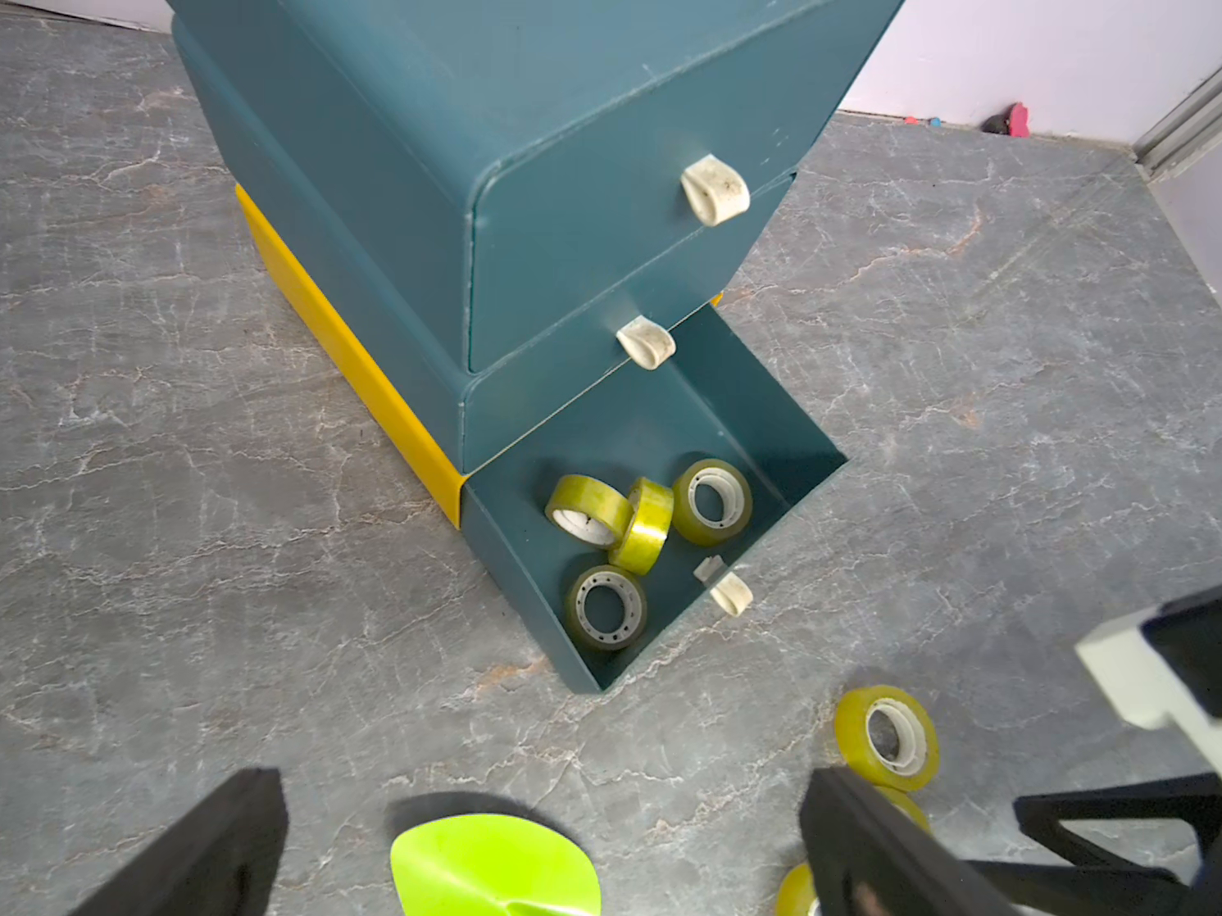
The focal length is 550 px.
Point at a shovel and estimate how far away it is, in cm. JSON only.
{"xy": [496, 886], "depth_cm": 25.4}
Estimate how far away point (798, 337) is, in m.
0.409
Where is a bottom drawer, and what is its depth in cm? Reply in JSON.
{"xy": [643, 424], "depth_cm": 35.8}
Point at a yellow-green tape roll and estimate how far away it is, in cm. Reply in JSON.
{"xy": [588, 510], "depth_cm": 28.7}
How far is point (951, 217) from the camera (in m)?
0.486
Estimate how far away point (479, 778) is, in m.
0.275
